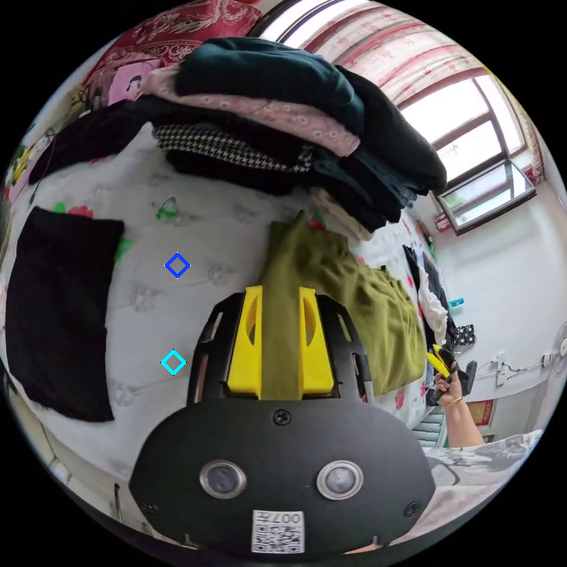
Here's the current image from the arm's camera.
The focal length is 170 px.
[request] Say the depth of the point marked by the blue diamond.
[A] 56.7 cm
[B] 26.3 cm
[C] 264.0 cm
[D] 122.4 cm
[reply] [B]
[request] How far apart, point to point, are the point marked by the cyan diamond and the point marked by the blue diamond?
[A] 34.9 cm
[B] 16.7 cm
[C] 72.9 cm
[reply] [B]
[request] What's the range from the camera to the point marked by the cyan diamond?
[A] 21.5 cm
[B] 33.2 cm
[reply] [A]
